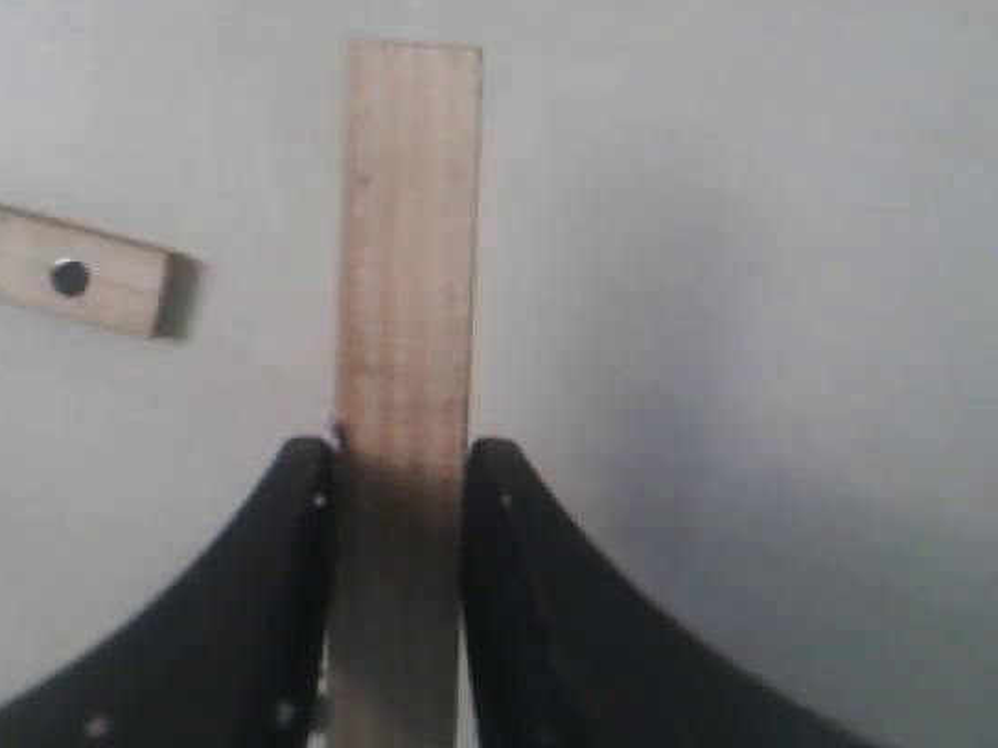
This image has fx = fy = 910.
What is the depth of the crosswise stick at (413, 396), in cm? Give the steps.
Real span ≈ 1.5 cm
Opposite edges: (338, 394), (466, 399)
Span in the image = sqrt((466 - 338)^2 + (399 - 394)^2) = 128 px
Depth = focal length * real span / span in the image = 910 * 1.5 / 128 = 10.7 cm
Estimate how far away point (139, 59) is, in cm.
17.3
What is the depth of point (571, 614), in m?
0.074
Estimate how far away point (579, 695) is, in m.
0.063
